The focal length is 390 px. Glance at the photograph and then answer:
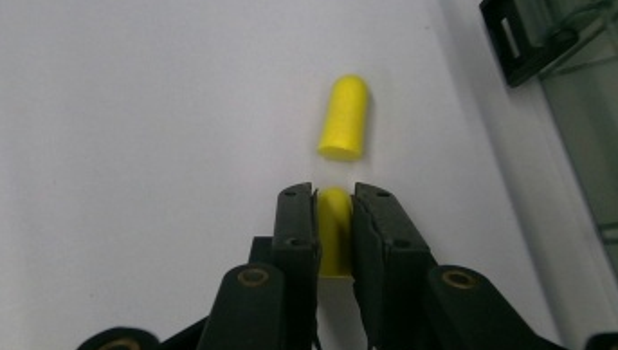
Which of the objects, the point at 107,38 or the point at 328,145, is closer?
the point at 328,145

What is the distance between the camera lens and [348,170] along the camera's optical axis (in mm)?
118

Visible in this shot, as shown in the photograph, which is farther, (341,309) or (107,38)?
(107,38)

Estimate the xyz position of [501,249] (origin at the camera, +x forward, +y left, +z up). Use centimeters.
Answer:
(11.2, -5.4, -2.1)

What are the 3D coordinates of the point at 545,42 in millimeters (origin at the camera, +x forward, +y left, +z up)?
(97, -57, 32)

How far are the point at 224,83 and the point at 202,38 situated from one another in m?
0.018

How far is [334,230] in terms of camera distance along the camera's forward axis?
0.093m

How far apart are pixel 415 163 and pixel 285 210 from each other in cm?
5.1

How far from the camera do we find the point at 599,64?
0.387ft

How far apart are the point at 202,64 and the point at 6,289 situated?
9.3 centimetres

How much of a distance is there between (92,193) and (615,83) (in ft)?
0.527

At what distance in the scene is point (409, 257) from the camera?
0.068m

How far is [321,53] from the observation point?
12.6cm

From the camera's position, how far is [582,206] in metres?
0.113

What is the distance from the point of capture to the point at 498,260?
111 millimetres

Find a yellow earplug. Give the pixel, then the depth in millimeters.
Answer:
[336, 231], 93 millimeters

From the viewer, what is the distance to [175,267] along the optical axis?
114 mm
